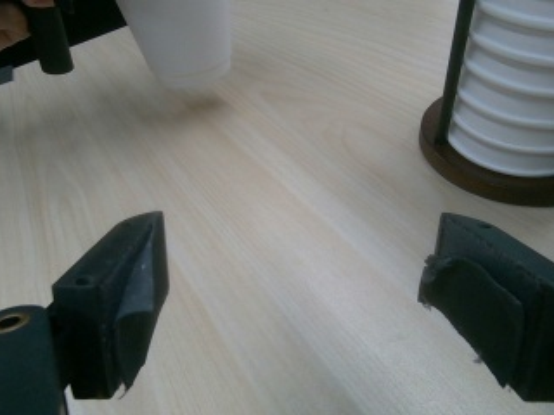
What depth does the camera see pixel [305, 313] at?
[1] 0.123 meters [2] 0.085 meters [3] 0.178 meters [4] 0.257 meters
[3]
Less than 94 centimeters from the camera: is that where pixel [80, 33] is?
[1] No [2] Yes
[2]
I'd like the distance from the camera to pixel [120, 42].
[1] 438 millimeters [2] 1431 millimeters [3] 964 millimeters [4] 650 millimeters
[1]
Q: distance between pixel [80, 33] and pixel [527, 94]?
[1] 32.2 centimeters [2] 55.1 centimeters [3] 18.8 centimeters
[2]
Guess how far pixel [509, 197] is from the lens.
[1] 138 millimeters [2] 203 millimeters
[2]
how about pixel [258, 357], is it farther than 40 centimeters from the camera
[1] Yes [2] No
[2]
